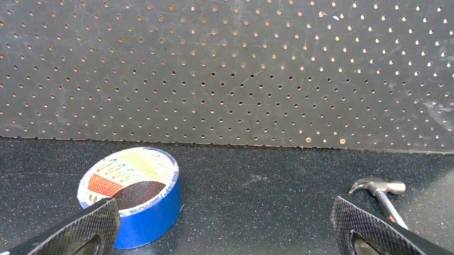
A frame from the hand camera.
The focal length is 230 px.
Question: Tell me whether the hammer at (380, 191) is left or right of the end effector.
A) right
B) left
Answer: A)

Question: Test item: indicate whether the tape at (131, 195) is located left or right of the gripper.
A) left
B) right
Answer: A)

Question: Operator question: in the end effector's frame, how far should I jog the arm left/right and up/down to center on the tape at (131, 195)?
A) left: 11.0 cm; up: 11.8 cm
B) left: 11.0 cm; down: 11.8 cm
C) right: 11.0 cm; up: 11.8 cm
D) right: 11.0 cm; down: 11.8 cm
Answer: B)

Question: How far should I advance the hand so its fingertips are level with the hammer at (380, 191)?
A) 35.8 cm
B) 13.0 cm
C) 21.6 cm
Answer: B)

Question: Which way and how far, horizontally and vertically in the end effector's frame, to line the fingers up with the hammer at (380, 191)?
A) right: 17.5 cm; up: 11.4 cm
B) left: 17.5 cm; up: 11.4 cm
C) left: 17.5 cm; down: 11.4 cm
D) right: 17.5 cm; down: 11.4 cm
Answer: D)

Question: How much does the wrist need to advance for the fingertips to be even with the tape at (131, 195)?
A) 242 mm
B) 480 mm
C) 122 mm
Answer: C)

